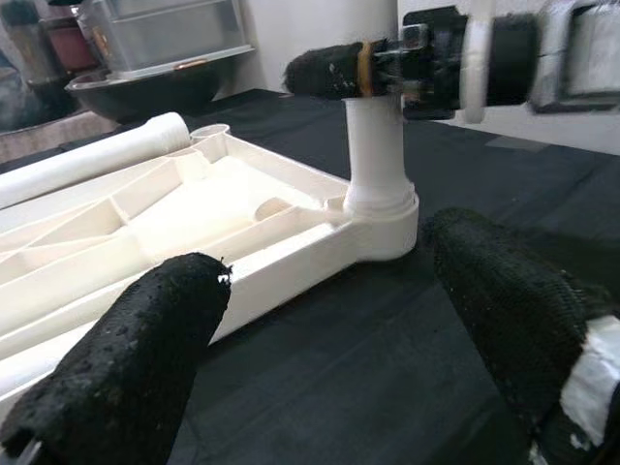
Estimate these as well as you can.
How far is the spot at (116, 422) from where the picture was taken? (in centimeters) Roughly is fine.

6

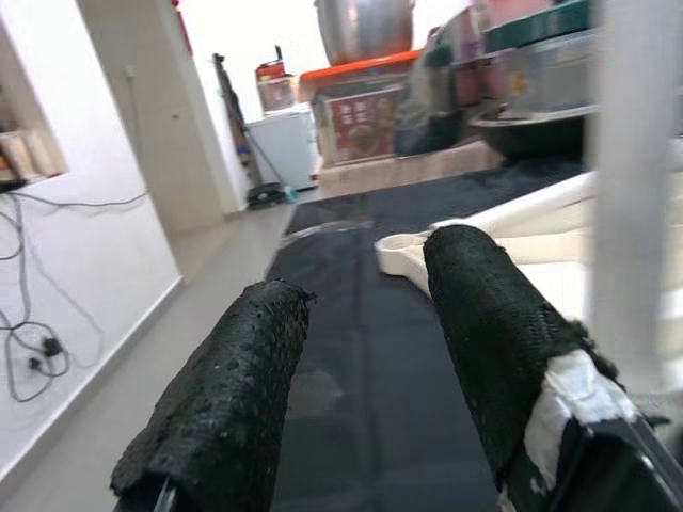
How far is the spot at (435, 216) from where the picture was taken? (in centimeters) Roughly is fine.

73

